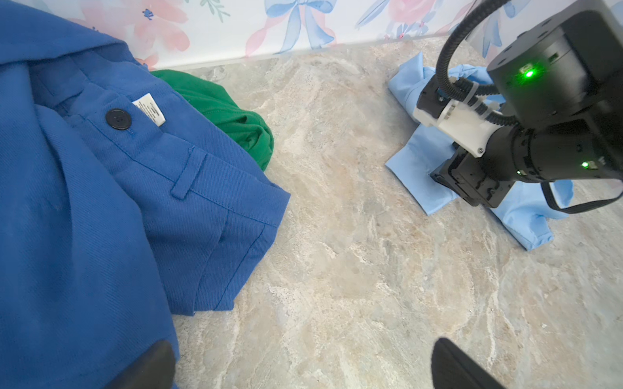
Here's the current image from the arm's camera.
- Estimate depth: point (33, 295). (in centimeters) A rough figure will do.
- approximately 17 centimeters
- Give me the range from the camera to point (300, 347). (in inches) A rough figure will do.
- approximately 10 inches
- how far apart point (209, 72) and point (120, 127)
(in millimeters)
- approximately 196 millimeters
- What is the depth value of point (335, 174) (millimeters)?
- approximately 378 millimeters
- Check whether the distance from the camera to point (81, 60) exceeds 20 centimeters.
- yes
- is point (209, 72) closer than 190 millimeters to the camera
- no
